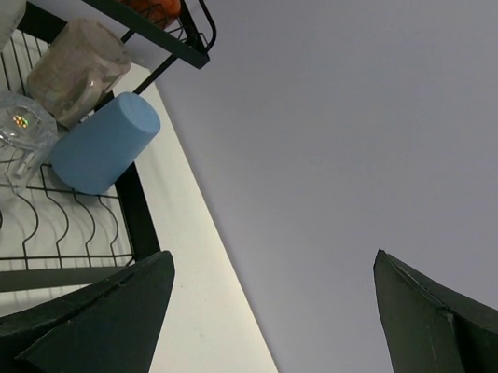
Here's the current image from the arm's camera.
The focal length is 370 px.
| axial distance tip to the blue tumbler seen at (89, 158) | 0.257 m. |
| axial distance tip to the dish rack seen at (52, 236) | 0.172 m. |
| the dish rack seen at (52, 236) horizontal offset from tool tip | Left: 0.270 m. |
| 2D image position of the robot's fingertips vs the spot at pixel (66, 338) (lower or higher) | Higher. |
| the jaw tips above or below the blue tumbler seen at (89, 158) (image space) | Below. |
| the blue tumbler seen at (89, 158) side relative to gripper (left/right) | Left. |
